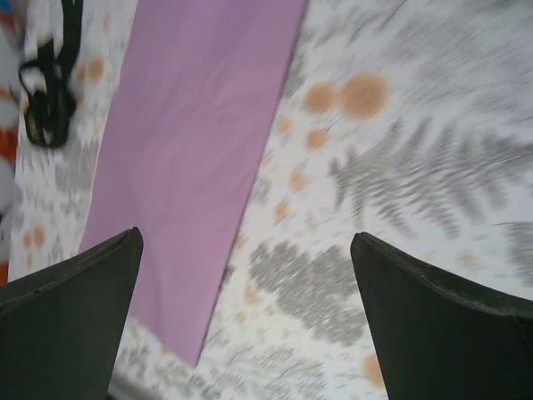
Do you know how far the fingertips are from the purple paper at (210, 45)? In millimetres, please. Answer in JSON.

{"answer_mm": 322}

